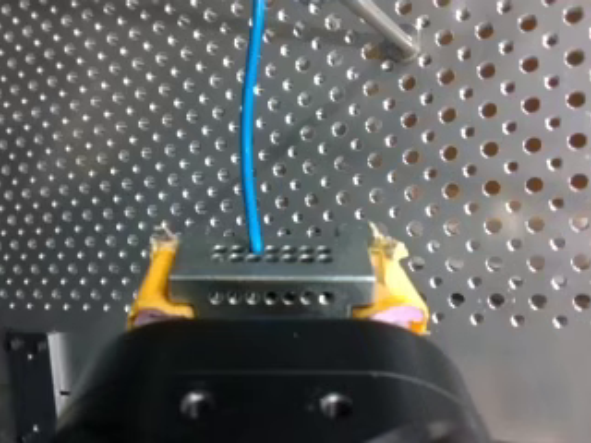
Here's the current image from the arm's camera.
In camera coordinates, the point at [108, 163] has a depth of 40 cm.
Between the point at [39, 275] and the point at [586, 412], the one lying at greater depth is the point at [39, 275].
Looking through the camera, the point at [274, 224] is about 35 cm away.
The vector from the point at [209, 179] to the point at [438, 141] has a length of 15 cm.
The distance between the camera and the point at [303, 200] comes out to 35 cm.
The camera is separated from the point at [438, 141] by 31 cm.
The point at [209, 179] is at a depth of 37 cm.
